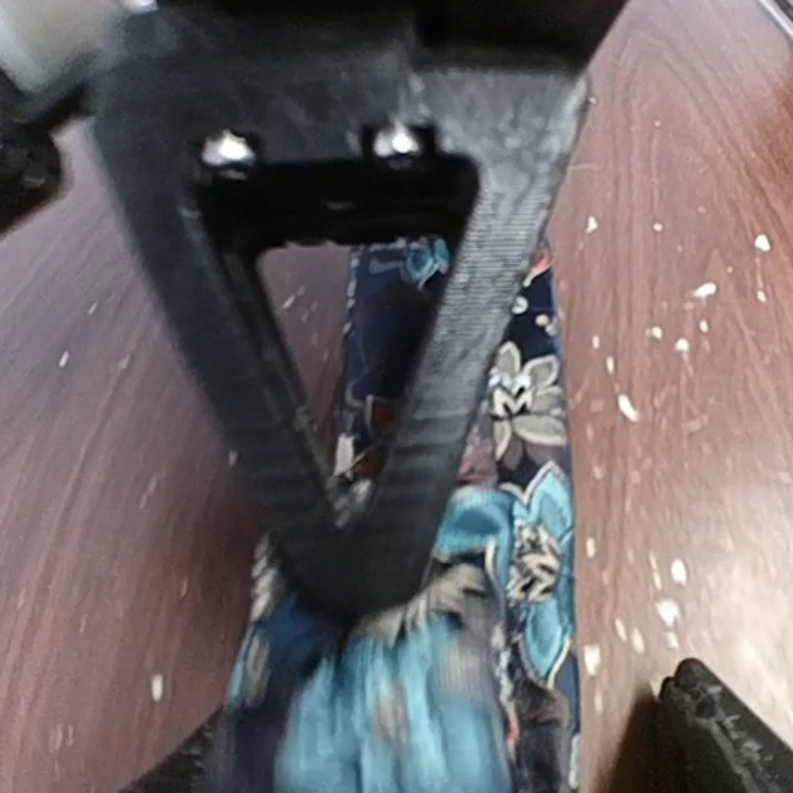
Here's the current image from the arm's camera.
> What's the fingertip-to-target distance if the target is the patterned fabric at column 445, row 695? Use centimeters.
3 cm
